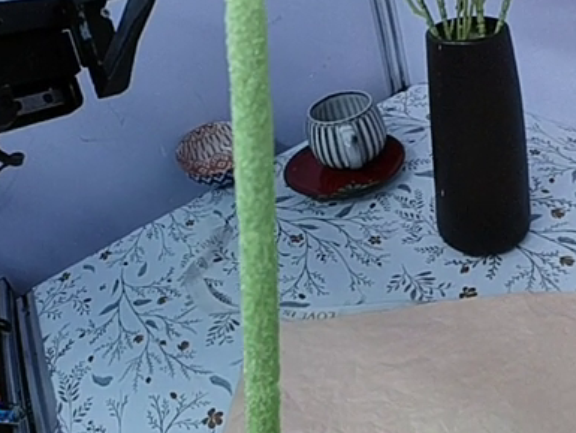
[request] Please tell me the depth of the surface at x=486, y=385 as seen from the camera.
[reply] Its depth is about 35.3 cm.
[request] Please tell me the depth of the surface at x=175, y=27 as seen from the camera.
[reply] Its depth is about 66.6 cm.
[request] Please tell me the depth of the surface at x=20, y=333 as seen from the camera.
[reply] Its depth is about 55.4 cm.
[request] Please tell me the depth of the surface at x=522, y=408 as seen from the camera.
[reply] Its depth is about 32.9 cm.
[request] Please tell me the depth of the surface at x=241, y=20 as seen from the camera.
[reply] Its depth is about 7.6 cm.
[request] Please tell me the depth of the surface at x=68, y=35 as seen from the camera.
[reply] Its depth is about 26.0 cm.
